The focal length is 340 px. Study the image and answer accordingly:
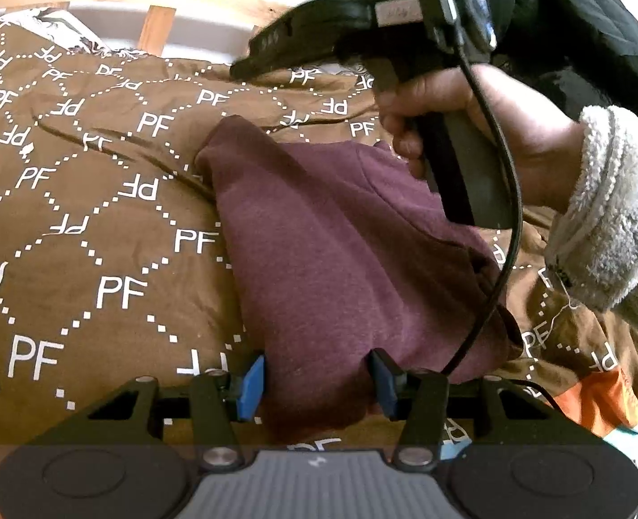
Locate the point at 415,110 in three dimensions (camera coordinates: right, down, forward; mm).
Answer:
(51, -80, 161)

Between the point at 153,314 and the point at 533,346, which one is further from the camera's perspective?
the point at 533,346

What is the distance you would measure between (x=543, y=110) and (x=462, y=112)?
0.044 meters

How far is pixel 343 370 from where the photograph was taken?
5.58 inches

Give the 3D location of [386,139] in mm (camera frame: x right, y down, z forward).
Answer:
(86, -155, 403)

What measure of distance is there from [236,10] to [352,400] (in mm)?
578

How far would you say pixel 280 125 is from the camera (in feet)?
1.151

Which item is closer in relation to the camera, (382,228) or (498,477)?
(498,477)

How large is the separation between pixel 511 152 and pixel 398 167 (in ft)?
0.451

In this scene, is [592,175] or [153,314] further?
[153,314]

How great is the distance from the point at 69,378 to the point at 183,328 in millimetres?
76

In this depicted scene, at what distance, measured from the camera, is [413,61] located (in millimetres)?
145

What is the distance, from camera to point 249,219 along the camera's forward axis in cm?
20.5

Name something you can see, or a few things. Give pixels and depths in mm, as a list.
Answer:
- brown bedspread (90, 236): 193 mm

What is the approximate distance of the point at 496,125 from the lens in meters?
0.122

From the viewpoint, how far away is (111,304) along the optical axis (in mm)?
170

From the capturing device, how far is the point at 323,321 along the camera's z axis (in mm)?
155

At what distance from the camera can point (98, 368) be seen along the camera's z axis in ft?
0.464
